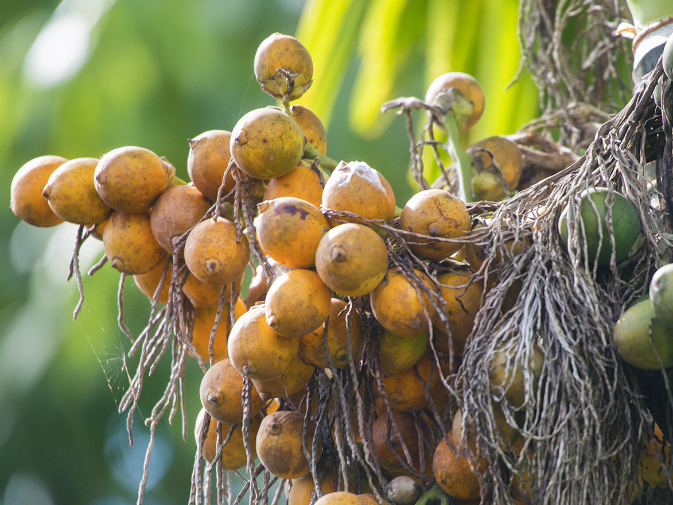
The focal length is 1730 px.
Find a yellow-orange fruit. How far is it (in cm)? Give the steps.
Pixel: (132, 178)
Endpoints: (95, 182), (174, 172)
Span in pixels = sqrt((174 - 95)**2 + (182 - 172)**2) = 80 px
True span ~ 4.6 cm
Distance from the camera = focal length * true span / span in pixels = 1730 * 4.6 / 80 = 99.5 cm
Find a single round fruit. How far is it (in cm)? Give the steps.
Pixel: (601, 226)
Endpoints: (562, 212), (638, 239)
Span in pixels = sqrt((638 - 562)**2 + (239 - 212)**2) = 81 px
True span ~ 4.4 cm
Distance from the camera = focal length * true span / span in pixels = 1730 * 4.4 / 81 = 94.0 cm
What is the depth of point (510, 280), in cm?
95.3
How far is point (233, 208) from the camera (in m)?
1.012
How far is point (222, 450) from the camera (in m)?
1.037
